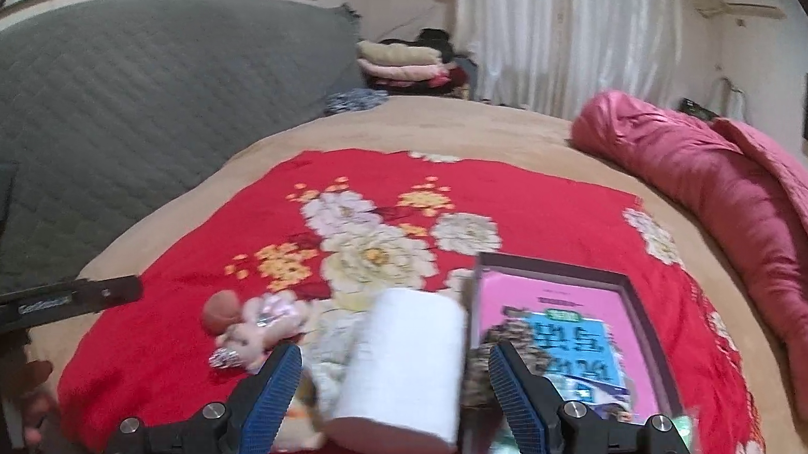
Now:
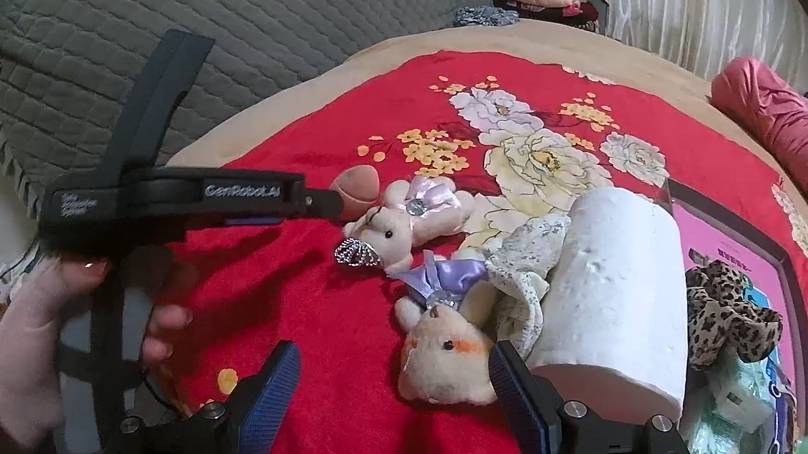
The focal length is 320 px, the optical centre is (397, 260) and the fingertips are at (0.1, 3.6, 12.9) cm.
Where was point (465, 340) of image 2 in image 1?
[293, 410]
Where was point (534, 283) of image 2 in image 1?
[325, 369]
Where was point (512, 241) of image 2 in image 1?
[317, 341]
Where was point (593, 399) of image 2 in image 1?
[367, 442]
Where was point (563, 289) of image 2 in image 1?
[346, 370]
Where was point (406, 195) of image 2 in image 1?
[257, 310]
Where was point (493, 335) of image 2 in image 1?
[314, 404]
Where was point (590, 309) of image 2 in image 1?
[357, 382]
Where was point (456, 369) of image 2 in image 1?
[290, 429]
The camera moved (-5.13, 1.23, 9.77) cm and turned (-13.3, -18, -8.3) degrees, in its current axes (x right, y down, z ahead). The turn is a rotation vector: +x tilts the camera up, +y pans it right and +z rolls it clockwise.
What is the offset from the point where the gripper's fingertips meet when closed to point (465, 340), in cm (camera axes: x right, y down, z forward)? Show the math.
In image 1: (293, 410)
Lens distortion: too large to triangulate
Estimated depth ≈ 15.4 cm
Right of the camera ≈ 3.4 cm
Down from the camera ≈ 4.0 cm
Offset = (right, down, depth) - fingertips = (3.4, 4.0, 15.4) - (0.1, 3.6, 12.9) = (3.3, 0.4, 2.5) cm
If I closed now, would that point be between the fingertips? no
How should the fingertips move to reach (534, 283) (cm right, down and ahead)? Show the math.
In image 1: (325, 369)
Lens distortion: too large to triangulate
Estimated depth ≈ 14.5 cm
Right of the camera ≈ 6.6 cm
Down from the camera ≈ 1.1 cm
Offset = (right, down, depth) - fingertips = (6.6, 1.1, 14.5) - (0.1, 3.6, 12.9) = (6.5, -2.5, 1.6) cm
If I closed now, would that point be between the fingertips? no
